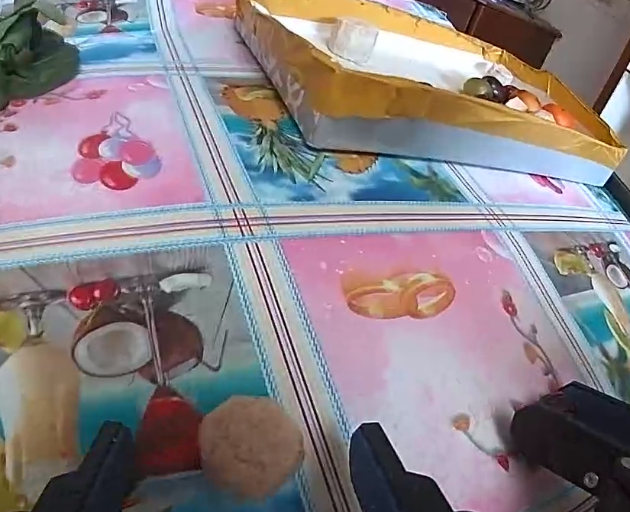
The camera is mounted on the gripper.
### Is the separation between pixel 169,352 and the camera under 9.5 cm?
No.

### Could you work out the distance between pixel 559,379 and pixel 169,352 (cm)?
Approx. 16.2 cm.

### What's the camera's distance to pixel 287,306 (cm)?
Approx. 16.5 cm.

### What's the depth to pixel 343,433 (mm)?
Approx. 137 mm.

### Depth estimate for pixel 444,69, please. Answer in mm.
Approx. 401 mm.

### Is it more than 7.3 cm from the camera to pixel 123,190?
Yes.

